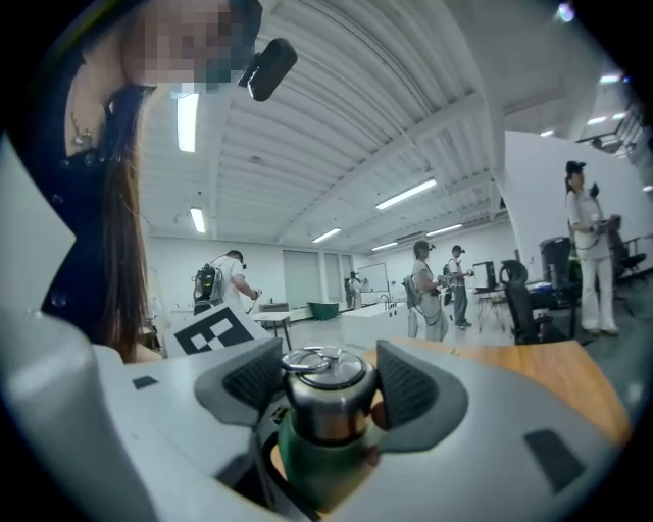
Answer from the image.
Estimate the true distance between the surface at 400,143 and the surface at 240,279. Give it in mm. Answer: 2351 mm
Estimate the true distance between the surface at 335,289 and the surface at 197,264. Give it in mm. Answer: 4097 mm
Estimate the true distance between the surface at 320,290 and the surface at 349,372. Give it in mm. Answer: 4950 mm
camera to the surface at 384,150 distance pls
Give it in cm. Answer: 166.7 cm
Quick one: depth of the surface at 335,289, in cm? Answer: 509.1 cm
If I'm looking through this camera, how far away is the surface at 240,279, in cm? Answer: 134.1 cm
